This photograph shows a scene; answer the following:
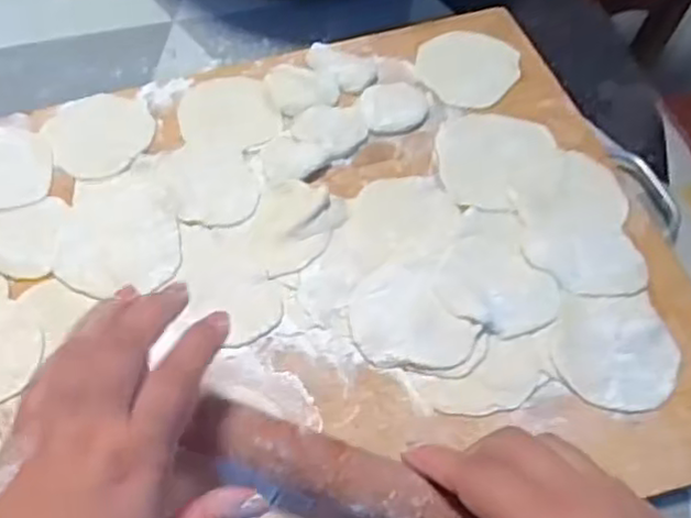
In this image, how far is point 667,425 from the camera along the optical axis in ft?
1.310

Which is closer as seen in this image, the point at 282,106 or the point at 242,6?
the point at 282,106

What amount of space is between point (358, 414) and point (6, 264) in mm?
221

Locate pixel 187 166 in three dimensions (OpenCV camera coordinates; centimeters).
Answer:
(-10.2, -5.7, 45.4)

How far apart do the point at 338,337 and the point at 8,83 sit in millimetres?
317

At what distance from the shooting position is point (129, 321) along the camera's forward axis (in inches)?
11.43

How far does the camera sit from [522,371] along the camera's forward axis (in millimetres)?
401

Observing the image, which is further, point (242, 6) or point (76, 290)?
point (242, 6)

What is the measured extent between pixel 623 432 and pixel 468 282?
0.364 ft

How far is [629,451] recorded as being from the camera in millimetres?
385

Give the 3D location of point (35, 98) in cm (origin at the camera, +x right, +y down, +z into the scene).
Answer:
(-22.5, -11.6, 50.7)

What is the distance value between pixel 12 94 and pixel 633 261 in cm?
42.0

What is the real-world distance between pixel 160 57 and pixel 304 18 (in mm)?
113

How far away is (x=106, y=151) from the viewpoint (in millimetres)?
457

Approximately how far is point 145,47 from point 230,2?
7.8 centimetres

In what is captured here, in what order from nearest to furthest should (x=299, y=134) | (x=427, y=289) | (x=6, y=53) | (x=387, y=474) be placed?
(x=387, y=474)
(x=427, y=289)
(x=299, y=134)
(x=6, y=53)

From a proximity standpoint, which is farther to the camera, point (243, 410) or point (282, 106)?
point (282, 106)

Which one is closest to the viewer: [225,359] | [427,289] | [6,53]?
[225,359]

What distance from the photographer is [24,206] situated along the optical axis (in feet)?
1.383

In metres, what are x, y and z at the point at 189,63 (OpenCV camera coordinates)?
(-0.117, -0.140, 0.538)

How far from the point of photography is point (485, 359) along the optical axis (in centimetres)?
39.9

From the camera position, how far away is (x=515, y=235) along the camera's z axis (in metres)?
0.450

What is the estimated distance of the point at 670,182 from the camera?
0.523 m
